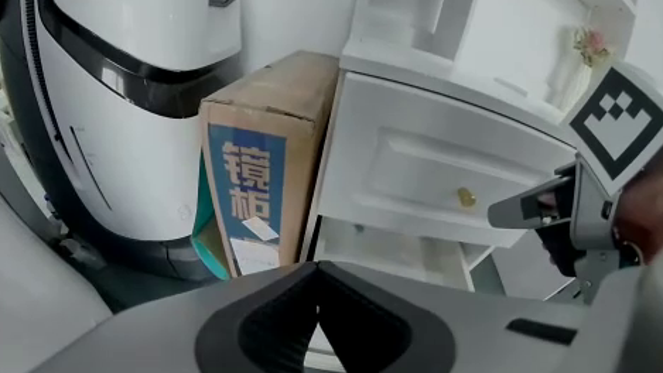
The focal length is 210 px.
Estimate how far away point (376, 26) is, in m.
0.662
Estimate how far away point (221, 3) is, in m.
0.445
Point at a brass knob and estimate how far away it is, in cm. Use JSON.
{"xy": [465, 195], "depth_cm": 25.0}
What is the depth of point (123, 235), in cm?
46.0
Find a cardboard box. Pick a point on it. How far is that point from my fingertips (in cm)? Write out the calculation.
Where the fingertips would meet: pixel (332, 259), depth ≈ 11.0 cm
Cardboard box: pixel (265, 125), depth ≈ 24.8 cm
Ahead = object depth - fingertip depth = 24.8 - 11.0 = 13.8 cm
Right of the fingertips ≈ -7.0 cm
Down from the fingertips ≈ -9.7 cm
Straight-line distance = √(ahead² + right² + down²) = √(13.8² + (-7.0)² + (-9.7)²) = 18.3 cm
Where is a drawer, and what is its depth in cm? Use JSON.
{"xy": [419, 163], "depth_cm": 25.3}
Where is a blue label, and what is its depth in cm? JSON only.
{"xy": [249, 160], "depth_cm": 27.7}
